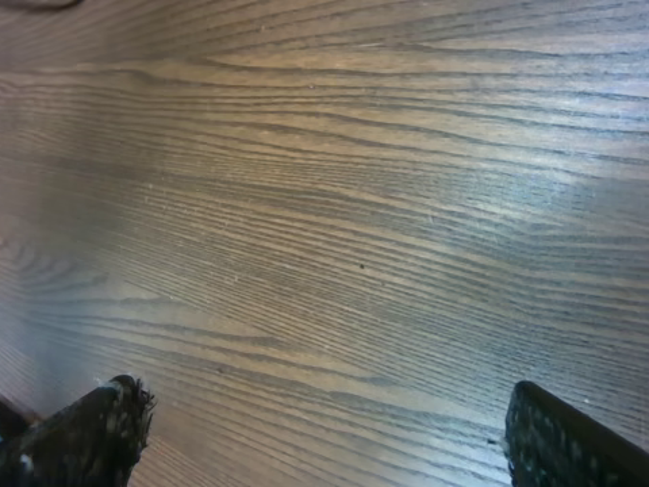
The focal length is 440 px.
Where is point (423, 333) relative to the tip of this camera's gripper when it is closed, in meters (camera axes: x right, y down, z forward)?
(0.046, 0.009, 0.117)

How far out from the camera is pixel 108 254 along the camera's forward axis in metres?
0.353

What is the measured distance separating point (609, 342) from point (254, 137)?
0.200 m

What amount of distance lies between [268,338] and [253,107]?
13.7 cm

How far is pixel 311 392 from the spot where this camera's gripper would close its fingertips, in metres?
0.169

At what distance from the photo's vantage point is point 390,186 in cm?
21.1

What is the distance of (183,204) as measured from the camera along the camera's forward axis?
0.969 feet

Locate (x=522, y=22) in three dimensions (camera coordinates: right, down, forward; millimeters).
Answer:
(78, -87, 170)

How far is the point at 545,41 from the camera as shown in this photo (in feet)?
0.546

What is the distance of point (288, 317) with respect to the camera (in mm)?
258

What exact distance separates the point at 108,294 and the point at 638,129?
1.198 feet

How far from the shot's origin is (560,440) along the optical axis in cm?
7.4

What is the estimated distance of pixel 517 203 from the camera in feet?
0.591

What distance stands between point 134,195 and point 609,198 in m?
0.295

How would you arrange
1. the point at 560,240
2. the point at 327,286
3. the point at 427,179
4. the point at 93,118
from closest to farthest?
1. the point at 560,240
2. the point at 427,179
3. the point at 327,286
4. the point at 93,118

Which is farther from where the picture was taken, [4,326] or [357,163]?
[4,326]

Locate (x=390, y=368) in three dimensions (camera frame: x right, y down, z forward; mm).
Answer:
(34, 64, 224)

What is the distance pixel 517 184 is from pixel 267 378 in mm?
185

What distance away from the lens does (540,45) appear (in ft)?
0.551

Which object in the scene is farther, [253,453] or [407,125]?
[253,453]

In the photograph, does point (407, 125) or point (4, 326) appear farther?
point (4, 326)

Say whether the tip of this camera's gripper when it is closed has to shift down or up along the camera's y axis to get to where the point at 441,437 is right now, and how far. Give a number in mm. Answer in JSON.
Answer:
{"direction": "down", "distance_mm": 61}

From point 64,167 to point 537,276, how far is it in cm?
37.2

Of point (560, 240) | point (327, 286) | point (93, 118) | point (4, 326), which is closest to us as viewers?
point (560, 240)

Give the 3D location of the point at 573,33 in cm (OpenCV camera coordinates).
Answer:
(9.4, -7.9, 16.1)

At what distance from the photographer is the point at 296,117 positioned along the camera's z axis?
0.773 ft

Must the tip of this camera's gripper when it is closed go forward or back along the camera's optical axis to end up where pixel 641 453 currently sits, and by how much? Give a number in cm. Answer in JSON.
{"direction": "back", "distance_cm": 3.2}
